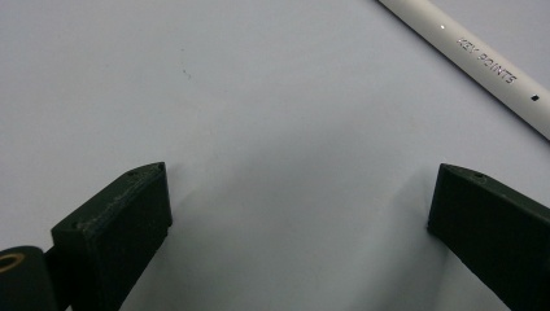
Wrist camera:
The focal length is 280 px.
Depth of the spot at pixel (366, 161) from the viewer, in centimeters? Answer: 11.2 cm
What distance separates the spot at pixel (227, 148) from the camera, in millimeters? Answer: 115 mm
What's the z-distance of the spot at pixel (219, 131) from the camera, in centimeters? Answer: 11.9 cm
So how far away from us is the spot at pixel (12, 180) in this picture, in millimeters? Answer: 110 mm
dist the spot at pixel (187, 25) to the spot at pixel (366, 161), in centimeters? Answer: 11.4 cm
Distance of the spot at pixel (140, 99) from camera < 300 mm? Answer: yes
